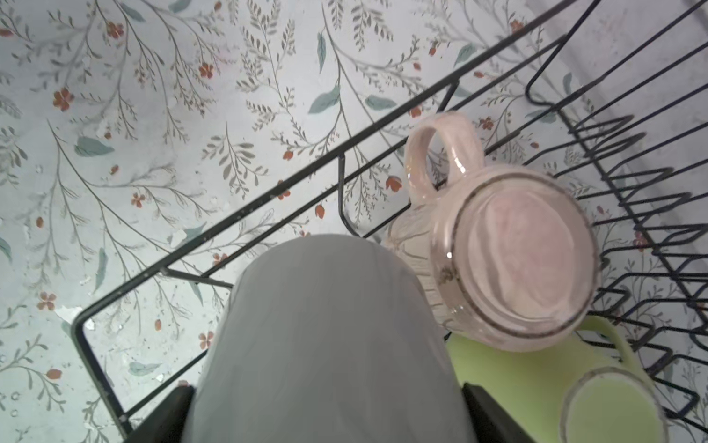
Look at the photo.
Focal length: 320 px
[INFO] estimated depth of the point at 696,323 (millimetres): 330
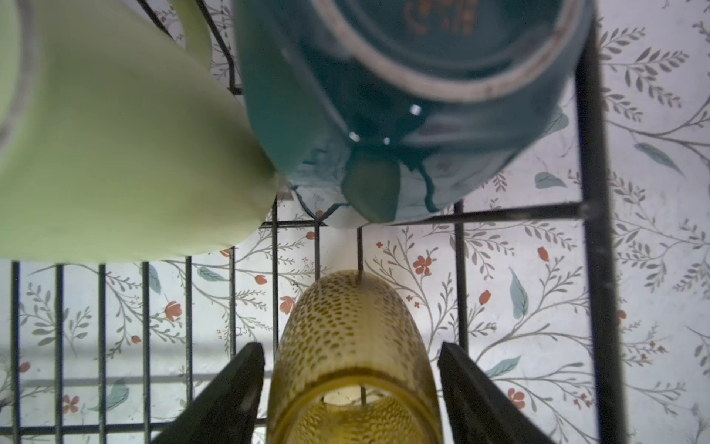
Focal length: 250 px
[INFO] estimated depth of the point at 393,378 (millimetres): 68
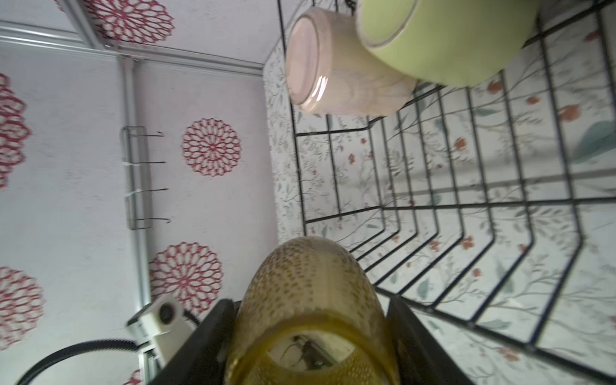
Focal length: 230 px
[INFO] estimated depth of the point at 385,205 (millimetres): 331
